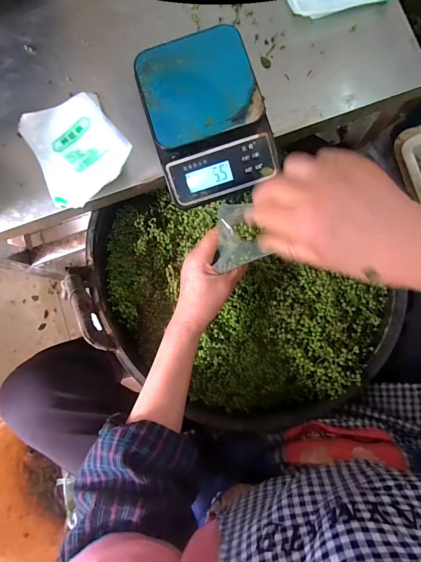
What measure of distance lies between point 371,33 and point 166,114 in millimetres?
332

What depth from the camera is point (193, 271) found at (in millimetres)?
378

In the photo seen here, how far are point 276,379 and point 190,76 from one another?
0.424 metres

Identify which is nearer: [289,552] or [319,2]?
[289,552]

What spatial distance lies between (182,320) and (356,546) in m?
0.245

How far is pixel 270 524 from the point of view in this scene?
0.793ft

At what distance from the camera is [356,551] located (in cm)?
18.6

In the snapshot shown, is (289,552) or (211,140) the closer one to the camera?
(289,552)

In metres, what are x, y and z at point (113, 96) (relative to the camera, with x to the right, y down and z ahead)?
(-0.147, -0.280, 0.503)

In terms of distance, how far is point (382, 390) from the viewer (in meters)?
0.440

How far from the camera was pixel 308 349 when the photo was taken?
451mm

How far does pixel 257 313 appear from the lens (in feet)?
1.571

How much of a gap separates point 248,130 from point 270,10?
0.225 m

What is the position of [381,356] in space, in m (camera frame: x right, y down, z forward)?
(0.230, 0.102, 0.445)

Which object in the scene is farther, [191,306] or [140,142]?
[140,142]

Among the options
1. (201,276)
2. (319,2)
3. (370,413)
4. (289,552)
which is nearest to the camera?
(289,552)

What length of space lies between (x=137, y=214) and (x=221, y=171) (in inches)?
7.34

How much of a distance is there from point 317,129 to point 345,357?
0.330m

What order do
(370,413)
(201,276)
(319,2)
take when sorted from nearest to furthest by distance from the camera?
(201,276)
(370,413)
(319,2)

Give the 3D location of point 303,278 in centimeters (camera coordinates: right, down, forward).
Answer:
(13.4, -0.4, 47.6)

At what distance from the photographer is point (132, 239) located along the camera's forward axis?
0.564 meters

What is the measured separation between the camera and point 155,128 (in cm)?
43.2

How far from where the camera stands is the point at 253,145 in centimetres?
44.0
